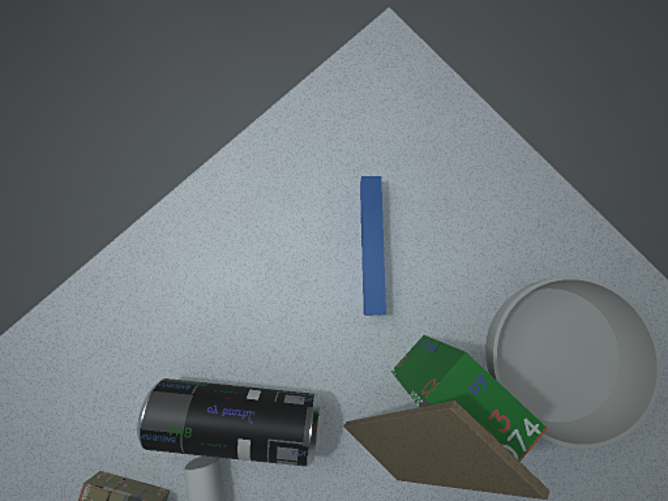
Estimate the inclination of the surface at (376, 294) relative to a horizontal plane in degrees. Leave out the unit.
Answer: 0
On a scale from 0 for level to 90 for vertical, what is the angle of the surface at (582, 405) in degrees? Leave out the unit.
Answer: 0
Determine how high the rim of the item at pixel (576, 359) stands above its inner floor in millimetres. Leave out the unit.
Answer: 31
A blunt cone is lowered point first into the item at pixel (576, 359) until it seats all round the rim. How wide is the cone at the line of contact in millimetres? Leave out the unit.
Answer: 128
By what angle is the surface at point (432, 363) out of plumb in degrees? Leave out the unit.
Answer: 0
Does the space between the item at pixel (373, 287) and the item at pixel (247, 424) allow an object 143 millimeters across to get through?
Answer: no
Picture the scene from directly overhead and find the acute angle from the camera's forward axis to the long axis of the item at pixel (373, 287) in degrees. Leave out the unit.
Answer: 3
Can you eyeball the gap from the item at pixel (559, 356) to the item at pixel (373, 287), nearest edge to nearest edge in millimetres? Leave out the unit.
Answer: 87
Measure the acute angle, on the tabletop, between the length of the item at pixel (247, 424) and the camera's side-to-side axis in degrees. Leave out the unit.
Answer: 6
